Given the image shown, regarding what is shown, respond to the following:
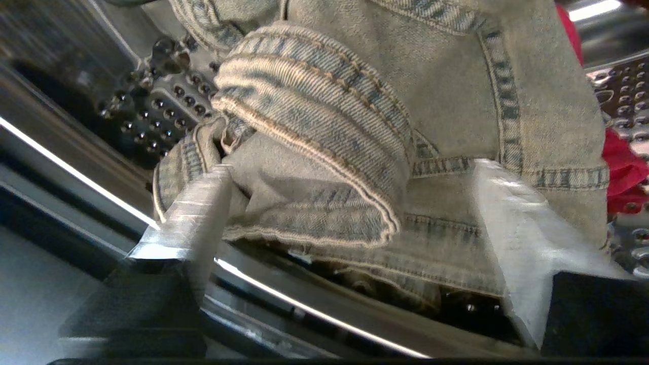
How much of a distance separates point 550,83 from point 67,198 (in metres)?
0.23

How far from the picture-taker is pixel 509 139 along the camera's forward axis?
16.1 centimetres

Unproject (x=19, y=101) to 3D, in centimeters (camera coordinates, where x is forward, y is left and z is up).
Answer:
(14.6, 13.9, 3.7)

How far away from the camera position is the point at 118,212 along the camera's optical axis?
0.16 m

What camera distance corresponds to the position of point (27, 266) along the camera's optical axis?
135 mm

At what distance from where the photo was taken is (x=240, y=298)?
0.537 ft

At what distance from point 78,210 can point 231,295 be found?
0.08 m

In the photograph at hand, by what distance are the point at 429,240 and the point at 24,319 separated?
0.19 m

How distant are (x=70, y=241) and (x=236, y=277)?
0.08 metres

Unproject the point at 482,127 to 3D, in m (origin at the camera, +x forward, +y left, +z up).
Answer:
(0.161, -0.078, 0.028)

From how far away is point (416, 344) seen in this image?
0.15 meters

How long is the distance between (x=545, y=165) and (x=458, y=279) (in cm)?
7.2

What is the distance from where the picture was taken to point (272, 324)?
0.523 ft

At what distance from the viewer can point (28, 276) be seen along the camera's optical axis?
135mm

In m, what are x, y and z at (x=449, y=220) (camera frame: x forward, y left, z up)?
(0.183, -0.070, -0.021)

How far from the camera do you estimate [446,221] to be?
183mm

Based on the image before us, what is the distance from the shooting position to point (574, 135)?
0.15 m
